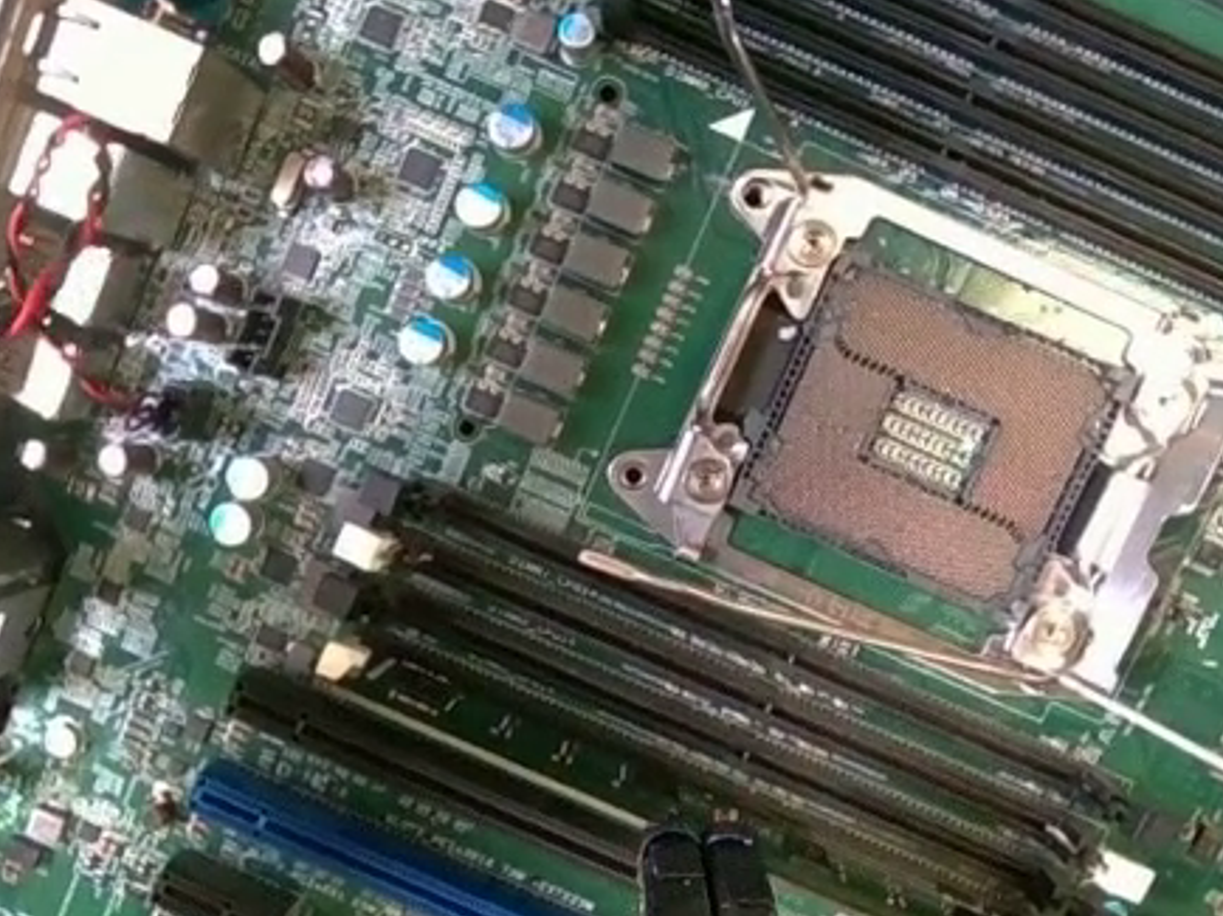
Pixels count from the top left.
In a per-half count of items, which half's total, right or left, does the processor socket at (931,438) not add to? left
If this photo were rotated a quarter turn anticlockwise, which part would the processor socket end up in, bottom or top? top
